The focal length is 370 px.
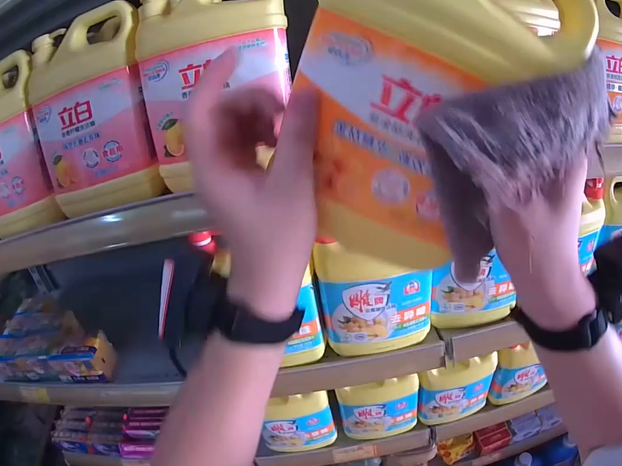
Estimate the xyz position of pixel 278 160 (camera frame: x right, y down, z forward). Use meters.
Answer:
(-0.018, -0.040, 0.198)

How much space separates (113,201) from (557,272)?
0.411 m

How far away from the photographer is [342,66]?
0.175 metres

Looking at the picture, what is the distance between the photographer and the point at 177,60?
28.8cm

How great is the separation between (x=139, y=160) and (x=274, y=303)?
0.741ft

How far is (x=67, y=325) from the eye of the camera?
22.15 inches

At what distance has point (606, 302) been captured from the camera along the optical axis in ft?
0.610

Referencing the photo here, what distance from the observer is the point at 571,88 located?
125 mm

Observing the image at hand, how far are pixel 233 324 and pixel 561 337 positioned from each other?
0.220 m

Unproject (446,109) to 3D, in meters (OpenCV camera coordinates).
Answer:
(0.057, -0.054, 0.142)

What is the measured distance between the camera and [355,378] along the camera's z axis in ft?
1.767

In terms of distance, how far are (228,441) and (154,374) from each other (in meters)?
0.343

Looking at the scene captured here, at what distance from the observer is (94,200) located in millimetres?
362

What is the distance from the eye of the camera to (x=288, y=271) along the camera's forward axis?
0.738ft

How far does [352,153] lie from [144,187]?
0.254 metres

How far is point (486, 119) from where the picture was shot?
0.137m

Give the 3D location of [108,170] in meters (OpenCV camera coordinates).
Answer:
(-0.213, -0.066, 0.335)
